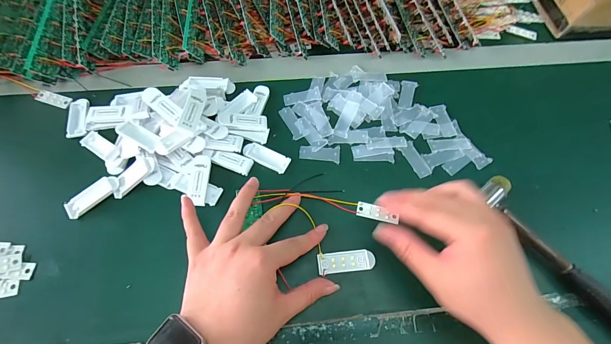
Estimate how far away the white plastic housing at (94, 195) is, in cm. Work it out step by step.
Opposite edges: (66, 214), (117, 178)
Actual size ≈ 6.7 cm
Size in the image = sqrt((117 - 66)^2 + (214 - 178)^2) = 62 px
Focal length ≈ 310 px
Distance = focal length * actual size / size in the image = 310 * 6.7 / 62 = 33.5 cm
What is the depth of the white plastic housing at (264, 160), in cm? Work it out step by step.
Opposite edges: (244, 146), (287, 167)
Actual size ≈ 5.6 cm
Size in the image = sqrt((287 - 244)^2 + (167 - 146)^2) = 48 px
Distance = focal length * actual size / size in the image = 310 * 5.6 / 48 = 36.2 cm
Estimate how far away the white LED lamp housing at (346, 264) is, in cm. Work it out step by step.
Opposite edges: (317, 265), (375, 259)
Actual size ≈ 5.9 cm
Size in the image = sqrt((375 - 317)^2 + (265 - 259)^2) = 58 px
Distance = focal length * actual size / size in the image = 310 * 5.9 / 58 = 31.5 cm
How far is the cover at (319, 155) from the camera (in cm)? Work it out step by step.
Opposite edges: (299, 153), (339, 155)
Actual size ≈ 4.9 cm
Size in the image = sqrt((339 - 299)^2 + (155 - 153)^2) = 40 px
Distance = focal length * actual size / size in the image = 310 * 4.9 / 40 = 38.0 cm
